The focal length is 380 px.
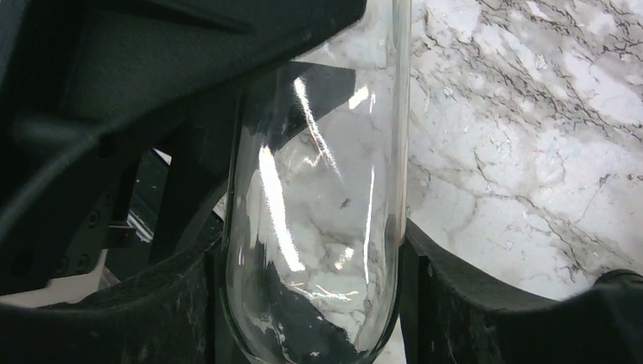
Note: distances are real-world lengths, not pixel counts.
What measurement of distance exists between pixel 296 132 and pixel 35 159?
2.65 inches

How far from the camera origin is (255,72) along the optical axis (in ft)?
0.329

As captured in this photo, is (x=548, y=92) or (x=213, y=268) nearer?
(x=213, y=268)

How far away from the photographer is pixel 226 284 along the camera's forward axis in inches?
4.36

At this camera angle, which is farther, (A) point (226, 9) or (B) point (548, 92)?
(B) point (548, 92)

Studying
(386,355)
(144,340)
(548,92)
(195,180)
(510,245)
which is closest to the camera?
(144,340)

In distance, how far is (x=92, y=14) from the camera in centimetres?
9.9

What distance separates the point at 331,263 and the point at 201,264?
3.7 cm

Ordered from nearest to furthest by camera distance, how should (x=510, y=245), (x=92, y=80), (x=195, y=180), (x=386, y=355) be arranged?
(x=92, y=80) → (x=195, y=180) → (x=510, y=245) → (x=386, y=355)

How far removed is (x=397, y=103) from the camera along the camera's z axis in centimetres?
12.0

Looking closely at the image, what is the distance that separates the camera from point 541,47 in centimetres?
26.6

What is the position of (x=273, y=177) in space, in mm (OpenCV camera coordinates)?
(-15, -1, 116)

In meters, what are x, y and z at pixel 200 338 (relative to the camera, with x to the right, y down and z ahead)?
(-0.029, 0.037, 0.091)

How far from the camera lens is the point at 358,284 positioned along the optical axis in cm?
11.2

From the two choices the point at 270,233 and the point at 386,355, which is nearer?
the point at 270,233

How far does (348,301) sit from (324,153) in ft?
0.147

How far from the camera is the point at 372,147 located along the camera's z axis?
117 millimetres

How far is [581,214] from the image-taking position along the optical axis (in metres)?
0.278

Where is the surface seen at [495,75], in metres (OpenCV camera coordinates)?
(0.131, -0.080, 0.276)

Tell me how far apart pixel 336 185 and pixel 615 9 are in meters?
0.273

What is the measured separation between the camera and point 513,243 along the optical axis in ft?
0.959

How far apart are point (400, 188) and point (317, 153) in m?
0.029

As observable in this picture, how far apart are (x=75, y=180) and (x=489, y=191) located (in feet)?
0.905
